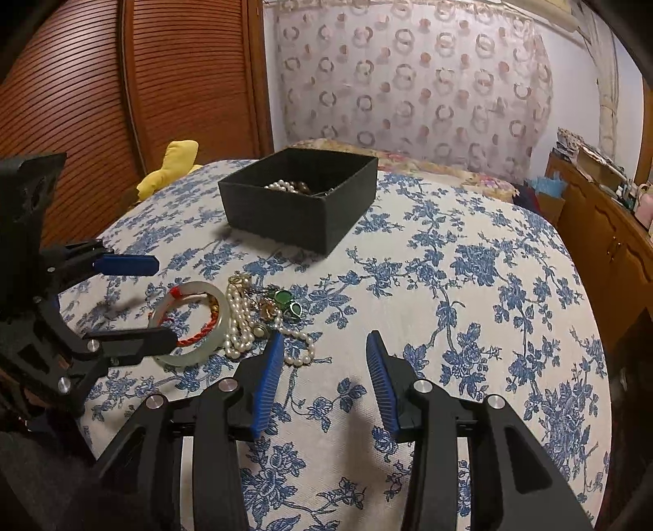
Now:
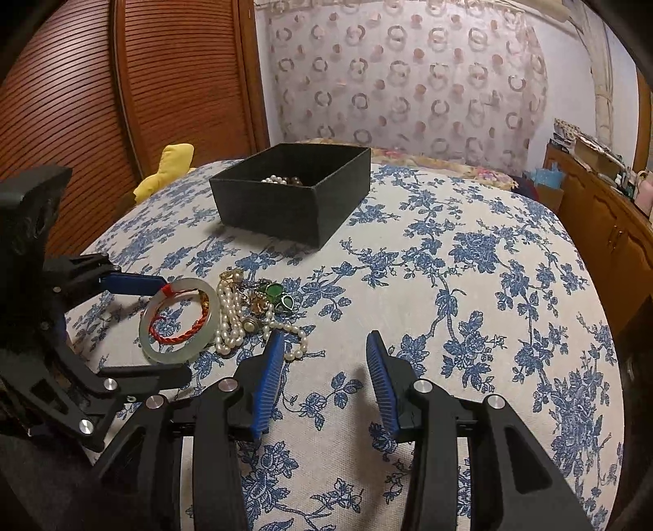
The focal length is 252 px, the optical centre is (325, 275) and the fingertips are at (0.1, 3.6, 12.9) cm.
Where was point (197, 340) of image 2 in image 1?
[207, 343]
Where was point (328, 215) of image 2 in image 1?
[335, 223]
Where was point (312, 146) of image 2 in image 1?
[320, 153]
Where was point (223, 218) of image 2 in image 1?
[231, 221]
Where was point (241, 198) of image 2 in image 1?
[250, 202]
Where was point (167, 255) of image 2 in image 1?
[173, 256]
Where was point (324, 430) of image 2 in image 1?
[330, 433]
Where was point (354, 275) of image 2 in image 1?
[360, 284]
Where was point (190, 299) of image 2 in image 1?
[198, 302]
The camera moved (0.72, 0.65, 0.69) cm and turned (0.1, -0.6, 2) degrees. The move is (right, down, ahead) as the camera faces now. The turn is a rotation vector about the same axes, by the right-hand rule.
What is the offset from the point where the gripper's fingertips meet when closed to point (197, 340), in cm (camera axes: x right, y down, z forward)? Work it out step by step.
Same point in image 1: (207, 343)
Lens distortion: too large to triangulate
Depth ≈ 14.3 cm
Right of the camera ≈ -8.2 cm
Down from the camera ≈ 4.1 cm
From the fingertips = (right, down, depth) - fingertips = (-8.2, 4.1, 14.3) - (0.1, 3.6, 12.9) = (-8.3, 0.5, 1.4) cm
Is that point where the fingertips would close? no
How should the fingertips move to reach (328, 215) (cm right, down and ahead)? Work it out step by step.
Same point in image 1: (335, 223)
Lens distortion: small
Without the rotation = (335, 223) rotated by (-0.1, 0.6, -2) degrees = (336, 223)
Shift in x = 336 - 328 = 8 px, too small to triangulate
Depth ≈ 20.9 cm
Right of the camera = (x - centre x) · depth / focal length = (328 - 325) · 20.9 / 252 = 0.2 cm
Down from the camera = (y - centre y) · depth / focal length = (215 - 275) · 20.9 / 252 = -5.0 cm
From the fingertips = (right, down, depth) - fingertips = (0.2, -5.0, 20.9) - (0.1, 3.6, 12.9) = (0.1, -8.6, 8.0) cm
Is that point where the fingertips would close? no
